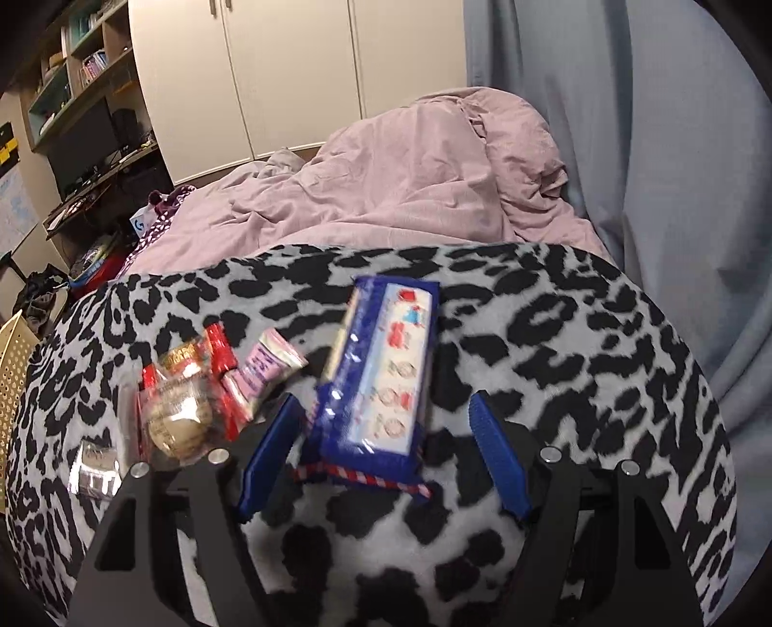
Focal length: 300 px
- If some code reports x(the blue biscuit pack) < x(the red-wrapped cake) for this photo, which way across the image, left or right, does its x-axis run?
A: left
B: right
- A
- Is the red-wrapped cake less or more of a hazard to an arm working on the left side of the view than to one on the right?
A: more
B: less
- A
- If a marble started at the small pink sachet near (268, 366) and rolled straight toward the right edge of the photo, would it cross the photo's centre line?
A: yes
B: no
- A
